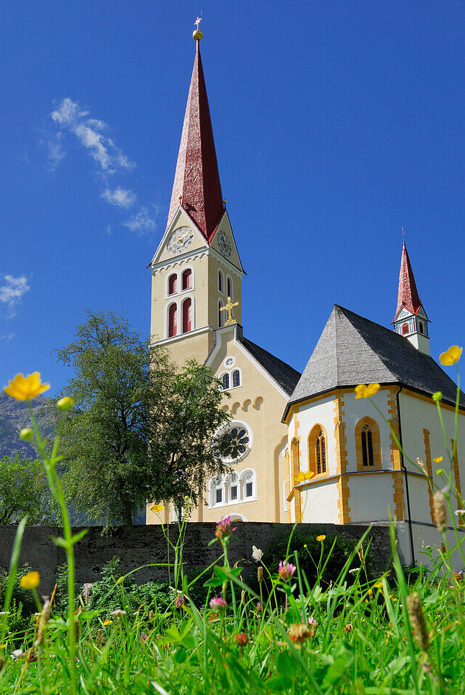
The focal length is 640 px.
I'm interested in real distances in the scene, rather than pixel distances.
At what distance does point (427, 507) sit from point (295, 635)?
2411 centimetres

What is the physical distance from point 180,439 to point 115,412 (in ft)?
9.48

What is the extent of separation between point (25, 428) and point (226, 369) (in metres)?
37.1

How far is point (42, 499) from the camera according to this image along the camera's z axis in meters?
32.2

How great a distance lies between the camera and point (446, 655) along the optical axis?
2342 millimetres

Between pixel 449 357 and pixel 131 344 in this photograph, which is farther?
pixel 131 344

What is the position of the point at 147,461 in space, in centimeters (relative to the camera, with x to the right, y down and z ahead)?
(-306, 409, 2311)

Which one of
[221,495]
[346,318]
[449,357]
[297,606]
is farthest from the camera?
[221,495]

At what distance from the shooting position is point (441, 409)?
1021 inches

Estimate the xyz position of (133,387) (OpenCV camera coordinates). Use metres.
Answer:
(-3.75, 1.52, 24.36)

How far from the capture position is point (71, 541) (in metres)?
1.41

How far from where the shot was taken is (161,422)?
81.7 ft

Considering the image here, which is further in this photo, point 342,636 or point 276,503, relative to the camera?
point 276,503

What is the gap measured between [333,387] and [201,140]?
116ft

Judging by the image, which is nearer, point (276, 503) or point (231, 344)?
point (276, 503)

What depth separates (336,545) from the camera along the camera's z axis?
58.7 ft

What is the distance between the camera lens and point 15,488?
37.7 metres

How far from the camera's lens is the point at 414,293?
40.3 meters

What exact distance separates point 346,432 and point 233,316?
74.2 ft

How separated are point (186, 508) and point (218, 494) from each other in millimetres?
27671

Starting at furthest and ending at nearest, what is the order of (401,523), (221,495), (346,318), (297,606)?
(221,495) > (346,318) > (401,523) > (297,606)

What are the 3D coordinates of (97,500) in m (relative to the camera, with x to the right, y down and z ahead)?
(-4.61, 5.23, 22.05)

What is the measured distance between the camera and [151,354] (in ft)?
87.9
